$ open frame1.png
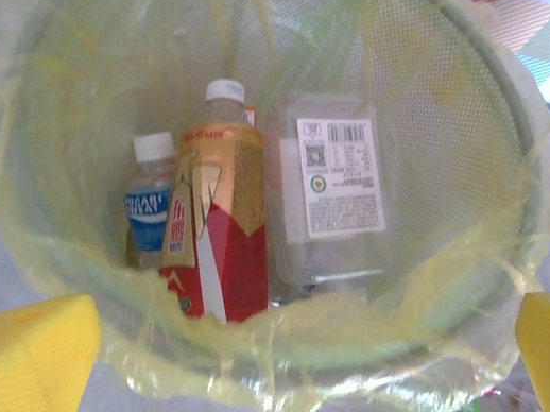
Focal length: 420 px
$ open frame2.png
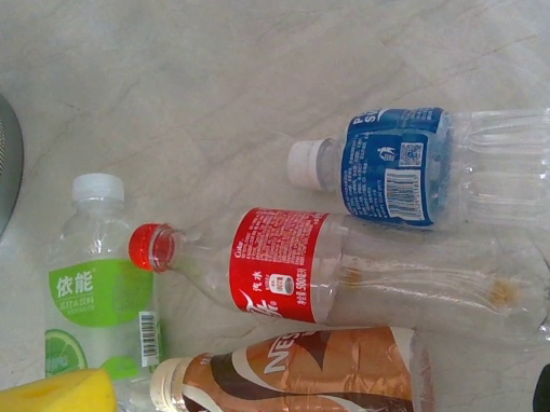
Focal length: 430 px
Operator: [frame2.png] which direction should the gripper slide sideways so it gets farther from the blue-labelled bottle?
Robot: Left
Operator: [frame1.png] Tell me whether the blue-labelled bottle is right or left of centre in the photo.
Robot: Left
